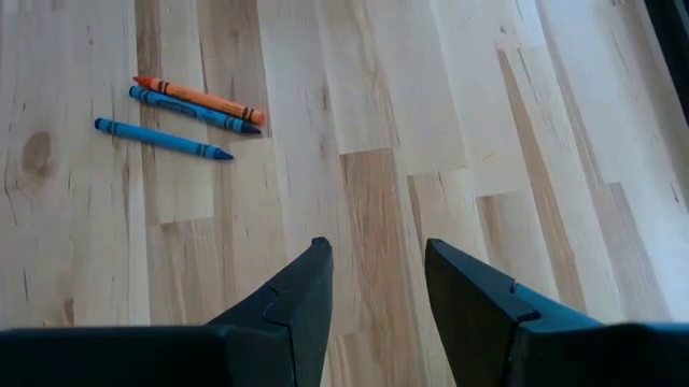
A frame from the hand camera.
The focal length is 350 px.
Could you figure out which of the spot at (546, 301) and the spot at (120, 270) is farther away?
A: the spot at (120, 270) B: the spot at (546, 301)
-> A
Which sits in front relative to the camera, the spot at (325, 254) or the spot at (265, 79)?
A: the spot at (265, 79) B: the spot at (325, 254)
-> B
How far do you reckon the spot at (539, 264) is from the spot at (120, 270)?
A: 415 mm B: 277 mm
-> B
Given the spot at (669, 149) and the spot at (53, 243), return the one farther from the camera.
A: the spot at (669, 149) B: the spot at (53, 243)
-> A
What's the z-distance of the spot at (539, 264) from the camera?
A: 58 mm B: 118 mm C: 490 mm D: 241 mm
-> D
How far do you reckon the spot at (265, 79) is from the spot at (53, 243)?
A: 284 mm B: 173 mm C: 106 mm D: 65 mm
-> B
